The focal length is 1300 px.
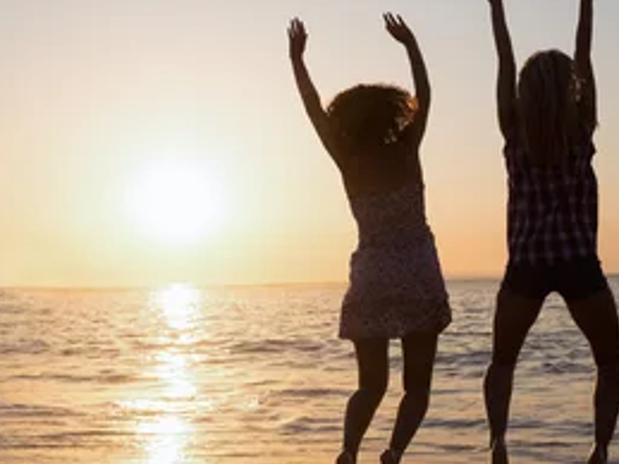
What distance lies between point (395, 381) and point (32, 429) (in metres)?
8.62

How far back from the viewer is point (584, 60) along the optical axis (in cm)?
638

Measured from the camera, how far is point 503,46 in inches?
255

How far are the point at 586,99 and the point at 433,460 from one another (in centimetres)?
731

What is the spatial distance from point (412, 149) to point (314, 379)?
56.3ft

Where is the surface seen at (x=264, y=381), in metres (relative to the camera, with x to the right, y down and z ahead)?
(-0.80, 2.66, 23.60)

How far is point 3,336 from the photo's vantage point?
4516 centimetres

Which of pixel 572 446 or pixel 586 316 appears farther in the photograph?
pixel 572 446

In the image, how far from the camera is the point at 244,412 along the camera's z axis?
18.4m

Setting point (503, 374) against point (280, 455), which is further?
point (280, 455)

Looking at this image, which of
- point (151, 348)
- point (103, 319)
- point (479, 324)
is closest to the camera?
point (151, 348)

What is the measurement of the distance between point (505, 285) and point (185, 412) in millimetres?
12493

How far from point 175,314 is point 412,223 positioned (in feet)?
239

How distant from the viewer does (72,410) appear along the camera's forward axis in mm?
19184

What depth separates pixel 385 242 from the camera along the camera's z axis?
677 cm

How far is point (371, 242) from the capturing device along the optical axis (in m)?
6.81

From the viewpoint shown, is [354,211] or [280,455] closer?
[354,211]

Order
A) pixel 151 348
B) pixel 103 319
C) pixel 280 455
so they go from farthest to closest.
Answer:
pixel 103 319
pixel 151 348
pixel 280 455

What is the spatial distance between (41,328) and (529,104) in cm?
4671

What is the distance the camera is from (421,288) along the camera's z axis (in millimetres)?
6662

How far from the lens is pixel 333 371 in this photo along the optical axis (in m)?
25.2

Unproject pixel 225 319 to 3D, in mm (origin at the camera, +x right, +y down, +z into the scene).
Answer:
(-4090, 4275, 64972)

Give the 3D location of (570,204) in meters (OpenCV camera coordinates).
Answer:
(1.28, -0.13, 6.33)
